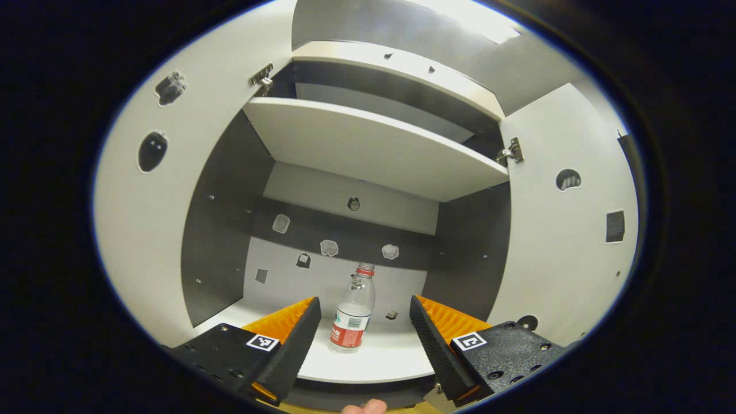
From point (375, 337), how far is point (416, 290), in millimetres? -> Approximately 205 millimetres.
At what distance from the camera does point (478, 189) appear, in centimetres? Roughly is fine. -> Approximately 38 centimetres.
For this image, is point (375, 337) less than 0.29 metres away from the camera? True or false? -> False.
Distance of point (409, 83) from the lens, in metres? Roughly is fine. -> Approximately 0.30 metres.
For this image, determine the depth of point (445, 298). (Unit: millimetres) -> Approximately 388 millimetres.
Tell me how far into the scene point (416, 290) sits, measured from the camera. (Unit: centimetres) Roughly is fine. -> Approximately 50 centimetres.
